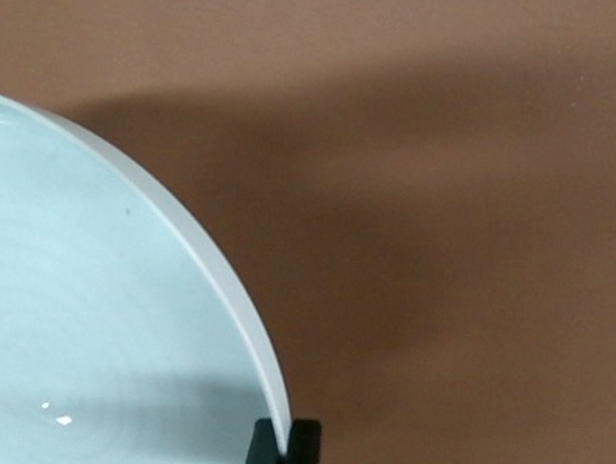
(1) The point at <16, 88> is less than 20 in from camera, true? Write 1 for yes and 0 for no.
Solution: 1
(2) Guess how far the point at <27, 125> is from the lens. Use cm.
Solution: 16.2 cm.
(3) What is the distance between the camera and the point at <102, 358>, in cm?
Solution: 18.5 cm.
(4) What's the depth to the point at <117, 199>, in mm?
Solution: 162 mm.
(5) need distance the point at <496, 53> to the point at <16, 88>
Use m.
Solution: 0.200 m.
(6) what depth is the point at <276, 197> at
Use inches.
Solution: 10.4 in.
